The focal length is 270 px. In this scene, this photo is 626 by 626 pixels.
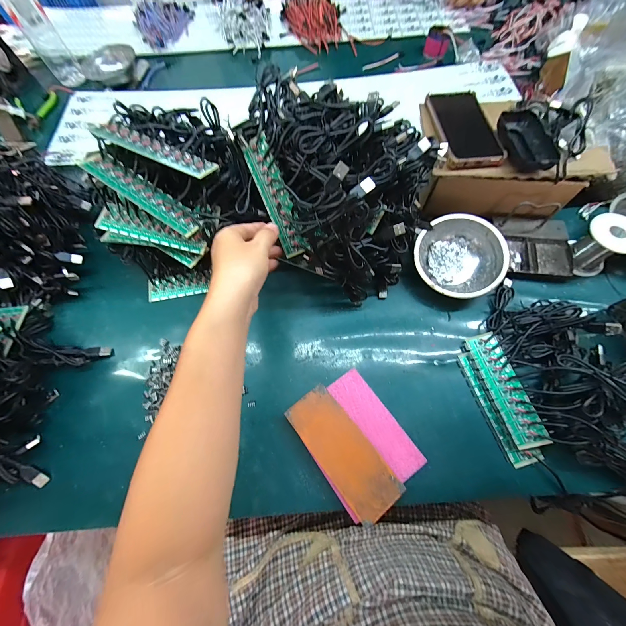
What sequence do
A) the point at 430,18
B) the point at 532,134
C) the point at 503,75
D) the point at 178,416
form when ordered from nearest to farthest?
the point at 178,416 < the point at 532,134 < the point at 503,75 < the point at 430,18

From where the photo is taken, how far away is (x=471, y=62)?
25.14 inches

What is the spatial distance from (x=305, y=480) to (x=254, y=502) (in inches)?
2.45

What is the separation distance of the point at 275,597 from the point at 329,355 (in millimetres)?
316

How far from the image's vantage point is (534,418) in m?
0.331

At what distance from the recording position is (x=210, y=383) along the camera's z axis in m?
0.227

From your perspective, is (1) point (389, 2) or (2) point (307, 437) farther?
(1) point (389, 2)

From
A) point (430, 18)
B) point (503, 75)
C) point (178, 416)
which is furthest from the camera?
point (430, 18)

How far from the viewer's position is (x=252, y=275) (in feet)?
0.854

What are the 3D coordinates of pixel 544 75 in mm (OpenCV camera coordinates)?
(507, -520, 596)

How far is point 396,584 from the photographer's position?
0.292 meters

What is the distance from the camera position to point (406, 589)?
28.9 cm

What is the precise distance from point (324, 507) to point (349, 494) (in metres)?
0.043

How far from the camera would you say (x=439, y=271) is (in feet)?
1.418

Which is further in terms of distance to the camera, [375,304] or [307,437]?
[375,304]

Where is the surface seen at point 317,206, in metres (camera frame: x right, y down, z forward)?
(0.005, -0.115, 0.293)

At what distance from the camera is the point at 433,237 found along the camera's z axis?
43.6 cm

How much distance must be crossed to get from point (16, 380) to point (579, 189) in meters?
0.811

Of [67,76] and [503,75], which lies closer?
[503,75]

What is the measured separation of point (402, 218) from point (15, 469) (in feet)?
1.848

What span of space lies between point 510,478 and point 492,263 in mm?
286

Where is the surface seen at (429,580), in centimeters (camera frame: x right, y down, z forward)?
(12.8, 29.4, 29.9)

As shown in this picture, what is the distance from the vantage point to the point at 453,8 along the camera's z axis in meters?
0.742
